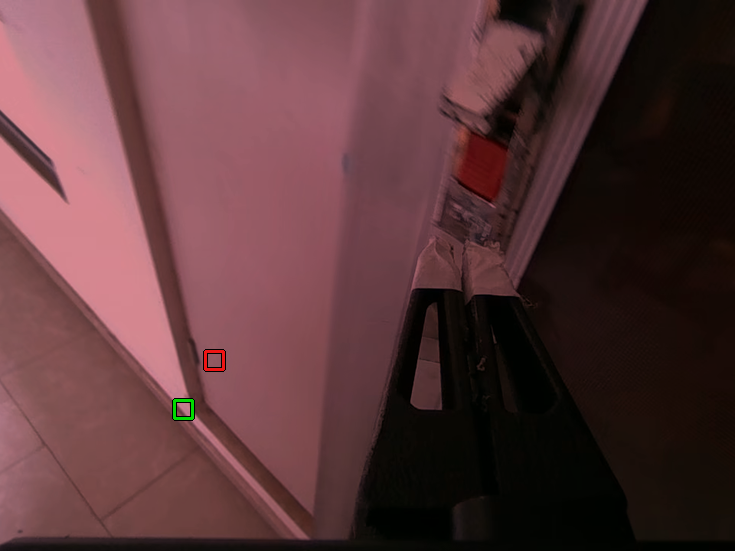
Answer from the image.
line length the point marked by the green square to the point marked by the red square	0.35 metres
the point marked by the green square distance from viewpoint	1.37 metres
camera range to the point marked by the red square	1.11 metres
